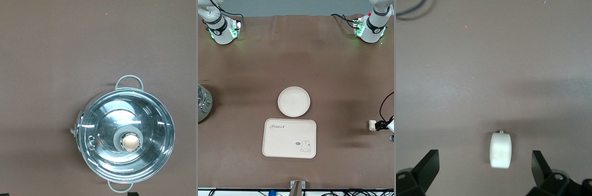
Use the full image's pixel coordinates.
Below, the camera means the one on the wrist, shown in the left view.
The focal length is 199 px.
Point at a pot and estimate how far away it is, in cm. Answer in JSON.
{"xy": [126, 135], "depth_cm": 45.0}
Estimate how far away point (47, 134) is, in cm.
63.5
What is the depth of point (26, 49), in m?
0.605
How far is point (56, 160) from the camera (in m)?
0.644
